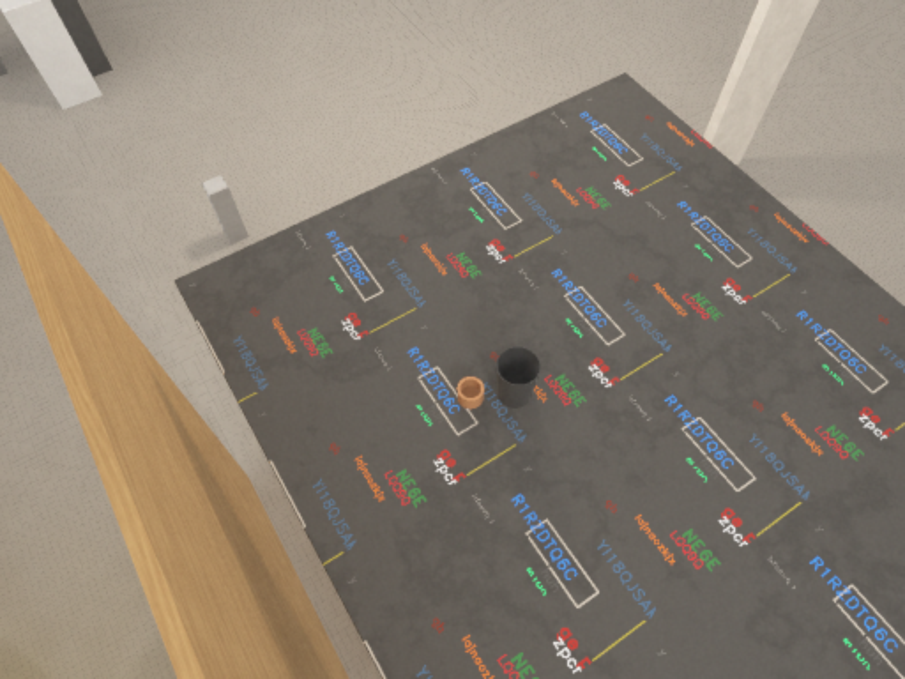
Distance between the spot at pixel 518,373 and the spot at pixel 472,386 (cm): 8.0
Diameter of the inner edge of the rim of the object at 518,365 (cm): 6.6
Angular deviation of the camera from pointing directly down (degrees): 31
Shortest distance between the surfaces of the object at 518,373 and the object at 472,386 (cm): 2.0
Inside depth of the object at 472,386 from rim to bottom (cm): 2.4
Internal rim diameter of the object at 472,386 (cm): 3.4
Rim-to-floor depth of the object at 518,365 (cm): 8.3
